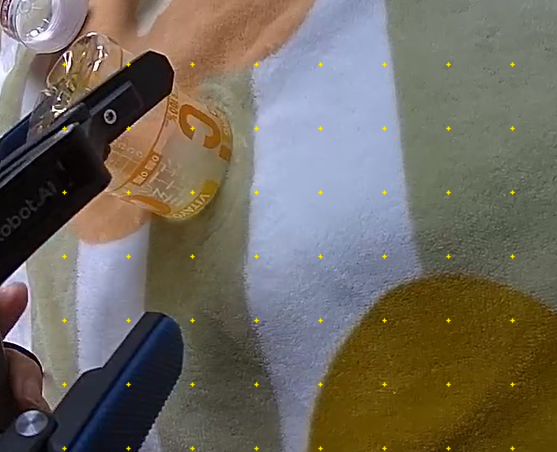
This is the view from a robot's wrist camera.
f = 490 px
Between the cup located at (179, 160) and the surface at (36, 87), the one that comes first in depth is the cup located at (179, 160).
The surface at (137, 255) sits 24.4 cm from the camera.
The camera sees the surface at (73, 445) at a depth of 7.5 cm.
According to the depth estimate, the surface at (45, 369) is 29.2 cm from the camera.
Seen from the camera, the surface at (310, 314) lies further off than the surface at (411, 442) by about 3.0 cm.
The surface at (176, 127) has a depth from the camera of 19.2 cm.
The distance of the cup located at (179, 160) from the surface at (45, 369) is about 19.7 cm.
